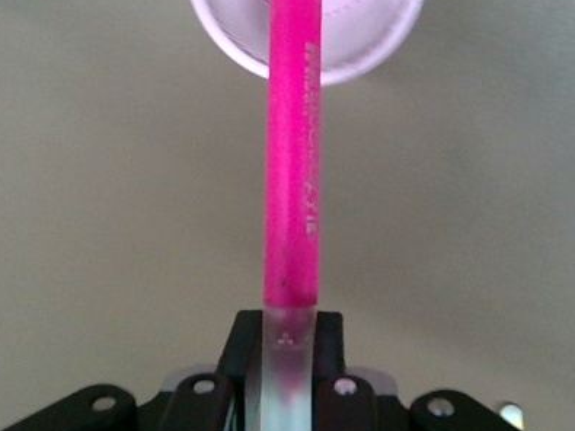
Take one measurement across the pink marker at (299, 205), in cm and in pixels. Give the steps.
Real size ~ 1.4 cm
Edge pixels: (266, 205), (319, 206)
Size in pixels = sqrt((319 - 266)**2 + (206 - 205)**2) = 53 px
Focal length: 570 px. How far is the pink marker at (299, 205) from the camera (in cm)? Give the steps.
Distance = focal length * real size / size in pixels = 570 * 1.4 / 53 = 15.1 cm
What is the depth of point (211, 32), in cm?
22.5
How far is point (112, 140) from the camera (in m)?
0.351
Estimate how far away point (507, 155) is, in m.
0.355
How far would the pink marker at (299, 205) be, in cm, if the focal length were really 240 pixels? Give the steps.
Distance = focal length * real size / size in pixels = 240 * 1.4 / 53 = 6.3 cm
